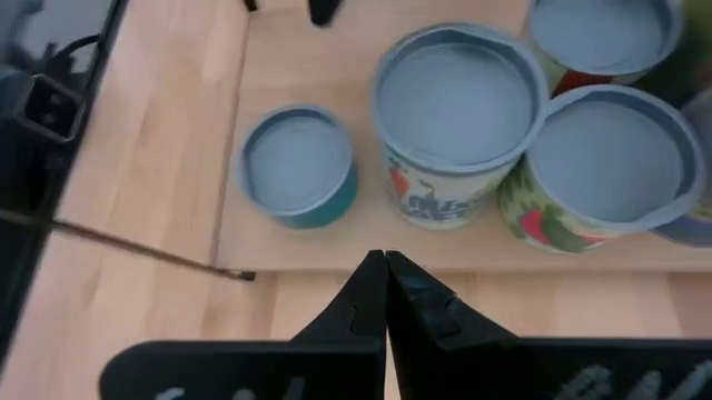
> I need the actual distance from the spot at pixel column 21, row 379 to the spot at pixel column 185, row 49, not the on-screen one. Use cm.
Roughly 29 centimeters.
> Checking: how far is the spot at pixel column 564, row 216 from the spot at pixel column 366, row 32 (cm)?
Roughly 19 centimeters.
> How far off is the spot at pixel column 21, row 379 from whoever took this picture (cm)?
Roughly 25 centimeters.
